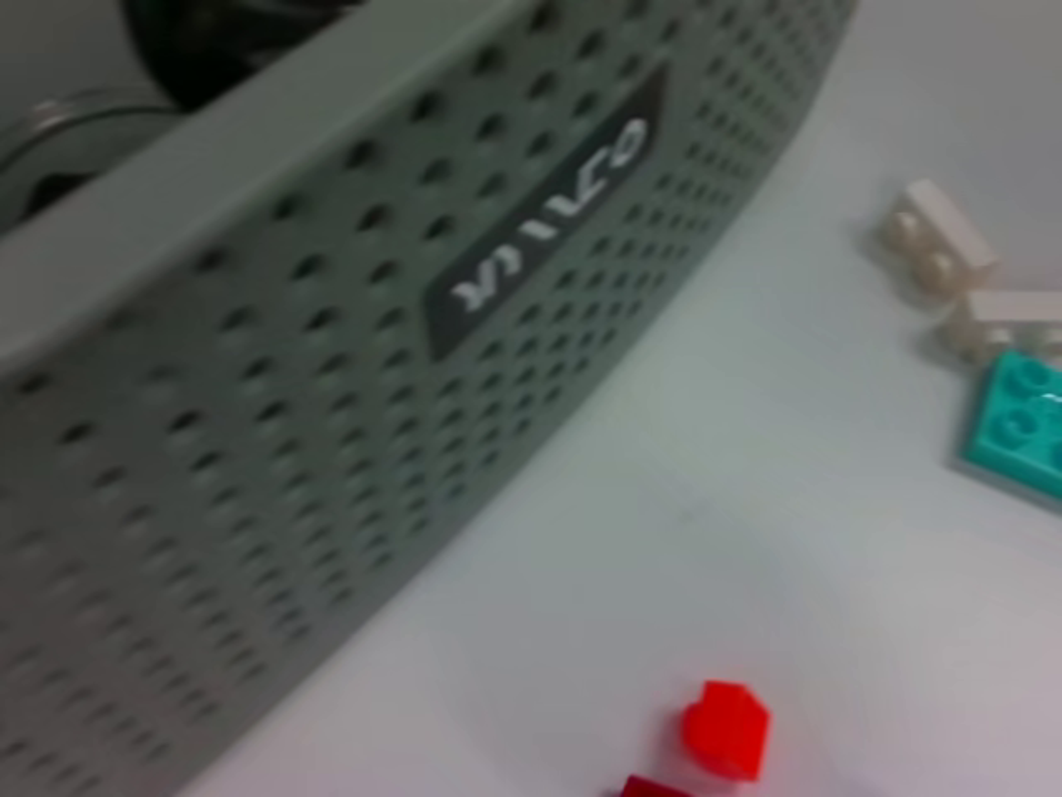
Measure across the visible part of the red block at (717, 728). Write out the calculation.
Physical span: about 1.7 cm
Edge pixels: (682, 721), (765, 738)
Span in the image = sqrt((765 - 682)^2 + (738 - 721)^2) = 85 px
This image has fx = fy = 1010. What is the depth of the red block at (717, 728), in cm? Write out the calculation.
Depth = focal length * physical span / span in the image = 1010 * 1.7 / 85 = 20.2 cm
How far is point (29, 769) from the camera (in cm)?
14.0
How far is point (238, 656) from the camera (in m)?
0.17
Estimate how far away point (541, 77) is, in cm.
12.8
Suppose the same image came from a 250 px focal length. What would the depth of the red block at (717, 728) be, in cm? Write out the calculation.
Depth = focal length * physical span / span in the image = 250 * 1.7 / 85 = 5.0 cm
